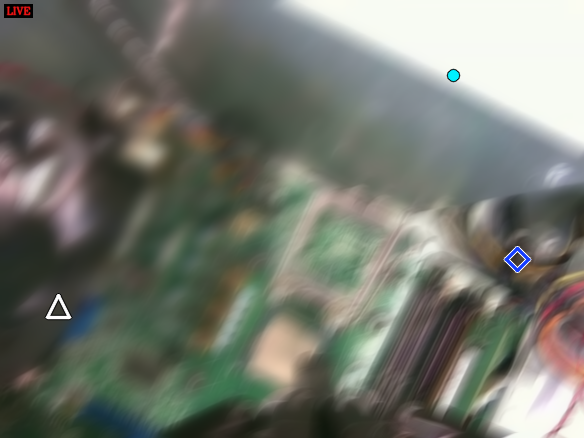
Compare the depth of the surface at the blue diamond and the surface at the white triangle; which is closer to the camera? The surface at the white triangle
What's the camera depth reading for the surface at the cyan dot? Approx. 6.6 cm
